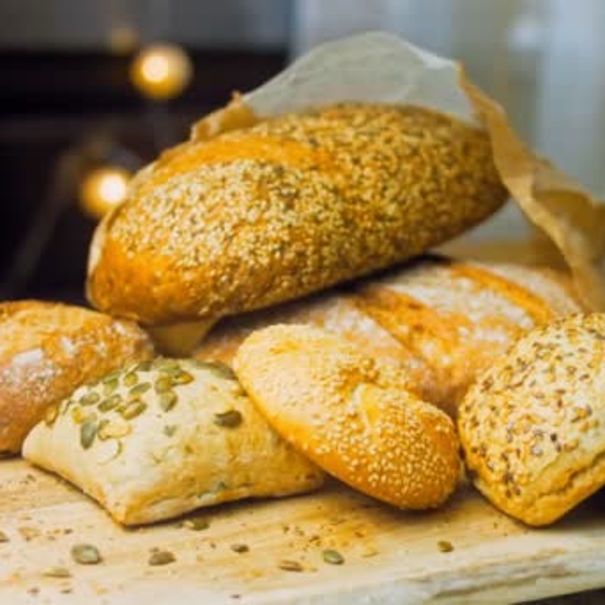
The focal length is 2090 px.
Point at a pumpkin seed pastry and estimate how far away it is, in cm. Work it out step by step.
Position in the image: (165, 443)
Endpoints: (30, 432), (321, 474)
Size in the image = √((321 - 30)² + (474 - 432)²) = 294 px
Physical size ≈ 14.1 cm
Depth = focal length · physical size / size in the image = 2090 · 14.1 / 294 = 100.2 cm
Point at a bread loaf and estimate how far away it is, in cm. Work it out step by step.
Position in the image: (289, 211)
Endpoints: (91, 268), (490, 151)
Size in the image = √((490 - 91)² + (268 - 151)²) = 416 px
Physical size ≈ 22.6 cm
Depth = focal length · physical size / size in the image = 2090 · 22.6 / 416 = 113.5 cm
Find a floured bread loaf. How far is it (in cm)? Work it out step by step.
Position in the image: (421, 321)
Endpoints: (195, 352), (581, 306)
Size in the image = √((581 - 195)² + (352 - 306)²) = 389 px
Physical size ≈ 21.2 cm
Depth = focal length · physical size / size in the image = 2090 · 21.2 / 389 = 113.9 cm
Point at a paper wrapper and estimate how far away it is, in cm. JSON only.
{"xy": [520, 170], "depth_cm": 121.7}
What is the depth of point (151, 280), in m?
1.105
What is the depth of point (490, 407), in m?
1.011
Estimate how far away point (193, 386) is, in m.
1.021
